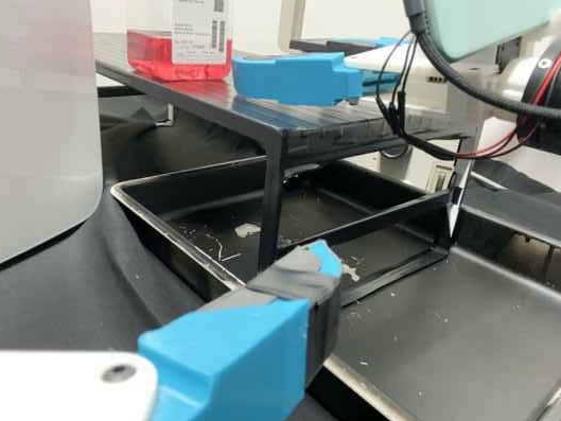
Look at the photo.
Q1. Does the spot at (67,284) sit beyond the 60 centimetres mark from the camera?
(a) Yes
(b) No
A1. (b) No

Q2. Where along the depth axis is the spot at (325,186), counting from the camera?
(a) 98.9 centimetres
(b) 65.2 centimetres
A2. (b) 65.2 centimetres

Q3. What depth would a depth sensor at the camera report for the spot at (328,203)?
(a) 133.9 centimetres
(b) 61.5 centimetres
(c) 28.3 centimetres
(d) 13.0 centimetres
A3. (b) 61.5 centimetres

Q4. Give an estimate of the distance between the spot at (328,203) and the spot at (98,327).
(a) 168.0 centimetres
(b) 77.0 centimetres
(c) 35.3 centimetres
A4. (c) 35.3 centimetres

